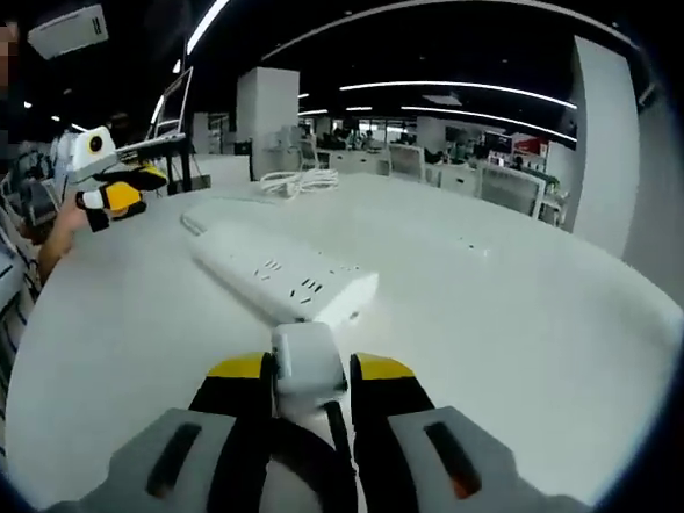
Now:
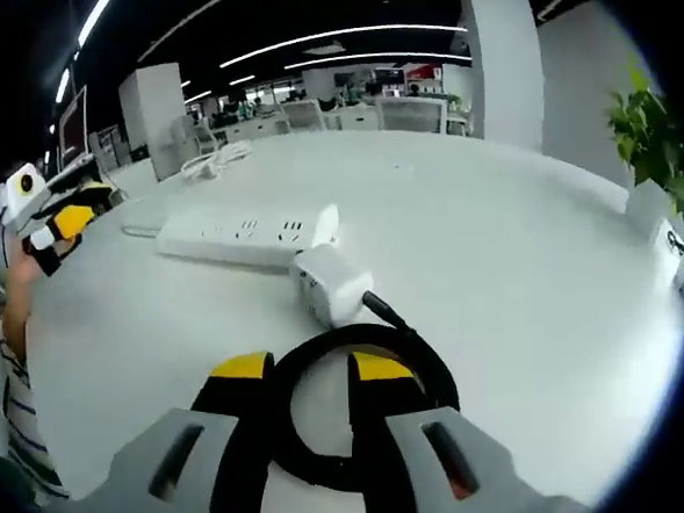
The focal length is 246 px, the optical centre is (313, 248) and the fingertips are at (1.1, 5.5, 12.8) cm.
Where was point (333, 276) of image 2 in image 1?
[302, 368]
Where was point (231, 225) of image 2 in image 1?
[258, 259]
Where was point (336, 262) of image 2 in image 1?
[317, 351]
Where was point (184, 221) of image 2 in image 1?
[227, 234]
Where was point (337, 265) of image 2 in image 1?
[316, 355]
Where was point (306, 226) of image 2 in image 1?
[325, 291]
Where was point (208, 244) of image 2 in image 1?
[229, 268]
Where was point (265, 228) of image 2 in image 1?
[284, 276]
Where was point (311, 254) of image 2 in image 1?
[300, 331]
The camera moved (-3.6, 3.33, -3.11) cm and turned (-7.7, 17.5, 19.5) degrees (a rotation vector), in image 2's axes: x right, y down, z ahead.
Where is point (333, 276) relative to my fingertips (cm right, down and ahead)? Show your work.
Same point in image 1: (302, 368)
Lens distortion: small
With the camera's turn undone = (302, 368) rotated by (7.7, -17.5, -19.5) degrees = (263, 343)
Parallax in x = 263 - 333 = -70 px
Pixels from centre = 263 - 313 = -50 px
Depth = (focal length · move right - pixels from centre · move ahead) / parallax = (246 · (-3.6) - (-50) · (-3.11)) / (-70) = (-885.6 - 155.5) / (-70) = -1041.1 / (-70) = 14.9 cm
Right of the camera = (x - centre x) · depth / focal length = (333 - 313) · 14.9 / 246 = 1.2 cm
Down from the camera = (y - centre y) · depth / focal length = (276 - 248) · 14.9 / 246 = 1.7 cm
From the fingertips = (right, down, depth) - fingertips = (1.2, 1.7, 14.9) - (1.1, 5.5, 12.8) = (0.1, -3.8, 2.1) cm
Between the fingers? no
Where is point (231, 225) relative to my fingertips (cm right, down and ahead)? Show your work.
Same point in image 1: (258, 259)
Lens distortion: small
With the camera's turn undone = (258, 259) rotated by (7.7, -17.5, -19.5) degrees = (174, 259)
Parallax in x = 174 - 231 = -57 px
Pixels from centre = 174 - 313 = -139 px
Depth = (focal length · move right - pixels from centre · move ahead) / parallax = (246 · (-3.6) - (-139) · (-3.11)) / (-57) = (-885.6 - 432.29) / (-57) = -1317.89 / (-57) = 23.1 cm
Right of the camera ≈ -8.0 cm
Down from the camera ≈ -2.2 cm
From the fingertips = (right, down, depth) - fingertips = (-8.0, -2.2, 23.1) - (1.1, 5.5, 12.8) = (-9.1, -7.7, 10.3) cm
Between the fingers? no
